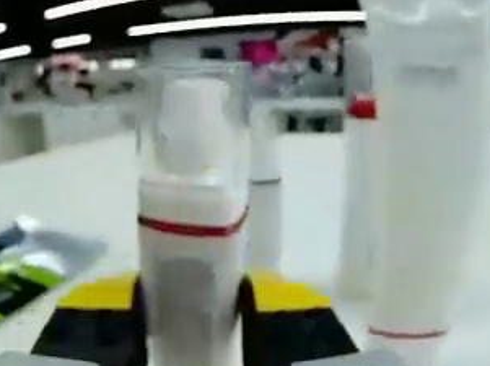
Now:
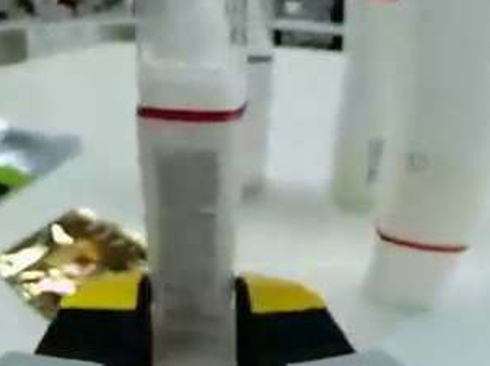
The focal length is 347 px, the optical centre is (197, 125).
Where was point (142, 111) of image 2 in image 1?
moved
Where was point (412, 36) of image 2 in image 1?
[389, 176]
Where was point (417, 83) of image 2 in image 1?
[393, 214]
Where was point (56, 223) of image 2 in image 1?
hidden
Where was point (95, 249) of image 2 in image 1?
hidden
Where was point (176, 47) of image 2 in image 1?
moved
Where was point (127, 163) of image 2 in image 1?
hidden
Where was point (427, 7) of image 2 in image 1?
[400, 152]
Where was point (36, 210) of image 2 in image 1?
hidden
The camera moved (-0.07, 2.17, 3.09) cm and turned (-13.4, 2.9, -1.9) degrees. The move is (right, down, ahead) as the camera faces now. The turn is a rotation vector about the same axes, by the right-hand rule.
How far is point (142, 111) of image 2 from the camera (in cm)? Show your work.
Same point in image 1: it moved, so can't triangulate
Estimated depth ≈ 8.1 cm
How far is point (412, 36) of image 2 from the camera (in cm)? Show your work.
Same point in image 1: (389, 176)
Lens distortion: too large to triangulate
Estimated depth ≈ 9.1 cm
